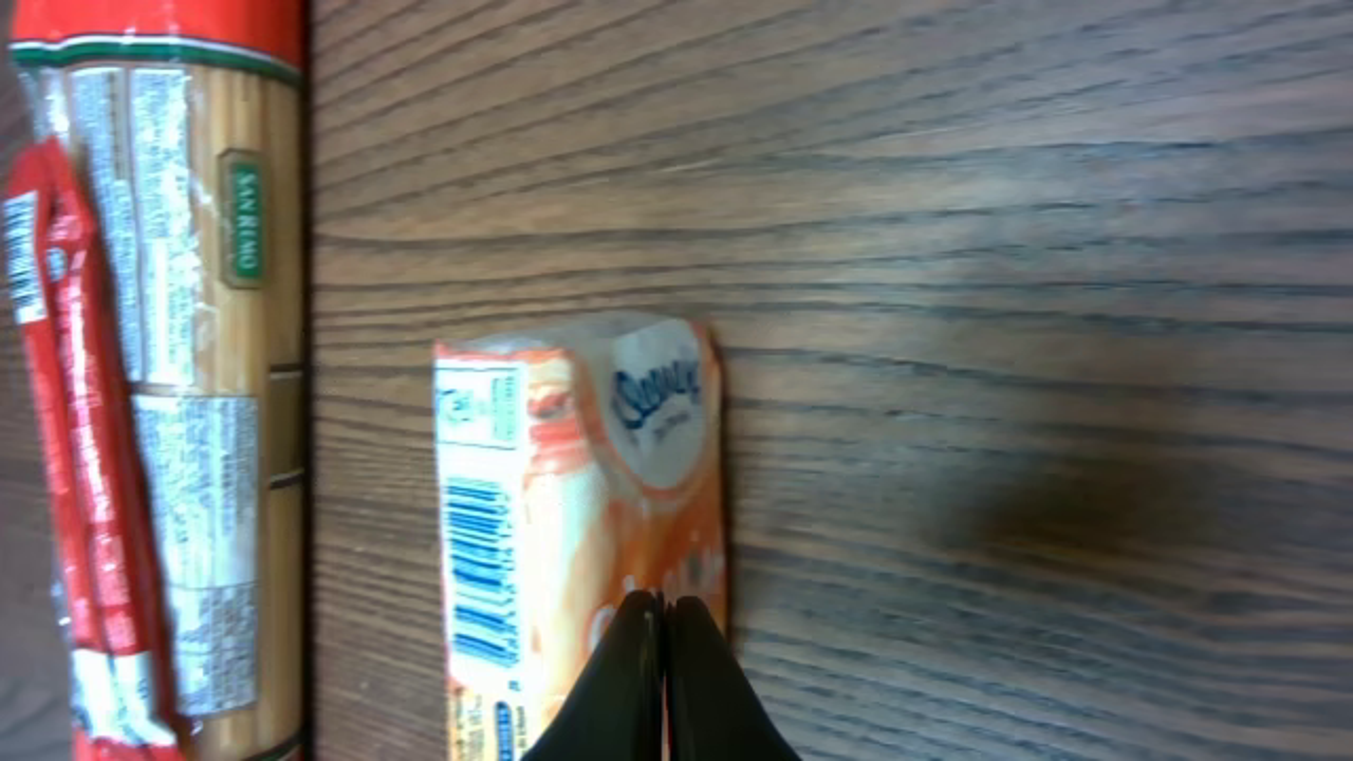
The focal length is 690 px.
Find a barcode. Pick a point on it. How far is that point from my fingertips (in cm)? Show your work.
Where the fingertips would meet: at (669, 629), depth ≈ 9.5 cm
Barcode: at (476, 506), depth ≈ 9.4 cm
Forward = object depth − fingertip depth = 9.4 − 9.5 = -0.1 cm
Right of the fingertips ≈ -2.6 cm
Down from the fingertips ≈ -1.7 cm
Distance = √(forward² + right² + down²) = √((-0.1)² + (-2.6)² + (-1.7)²) = 3.1 cm
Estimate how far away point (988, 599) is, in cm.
11.4
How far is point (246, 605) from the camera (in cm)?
17.4
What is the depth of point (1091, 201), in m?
0.104
